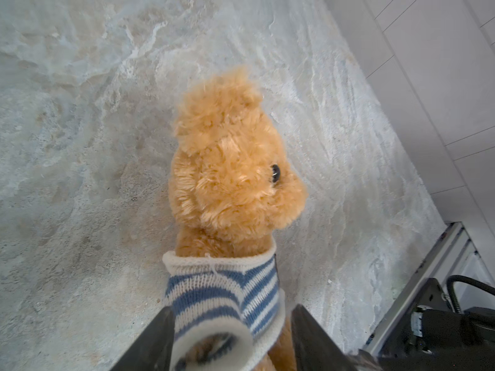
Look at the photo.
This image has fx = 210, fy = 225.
Depth to the shirt sleeve at column 202, row 305, please. (Unit: cm) Just the number.
12.3
How far does the shirt sleeve at column 202, row 305 sit to either side of the jaws, in cm? Just the number. Positive means left.
1.6
